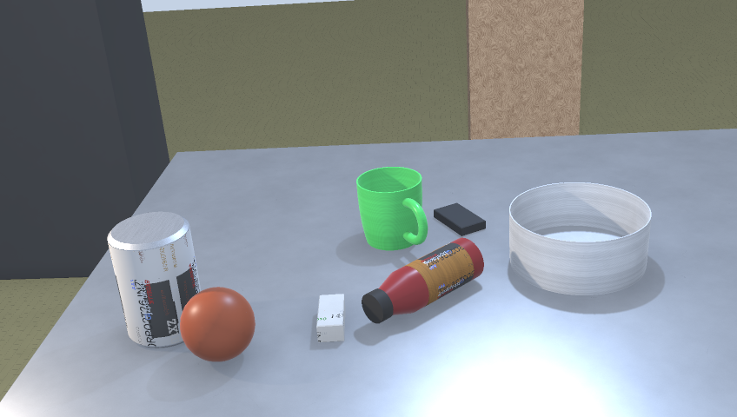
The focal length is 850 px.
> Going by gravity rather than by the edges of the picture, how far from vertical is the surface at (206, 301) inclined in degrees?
69
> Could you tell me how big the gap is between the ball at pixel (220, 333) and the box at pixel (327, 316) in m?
0.055
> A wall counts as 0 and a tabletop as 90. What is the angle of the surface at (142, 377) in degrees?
90
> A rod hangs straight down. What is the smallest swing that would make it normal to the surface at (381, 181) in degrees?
89
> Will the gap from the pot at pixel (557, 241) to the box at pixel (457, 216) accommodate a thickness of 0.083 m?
no
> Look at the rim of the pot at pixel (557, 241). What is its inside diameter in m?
0.138
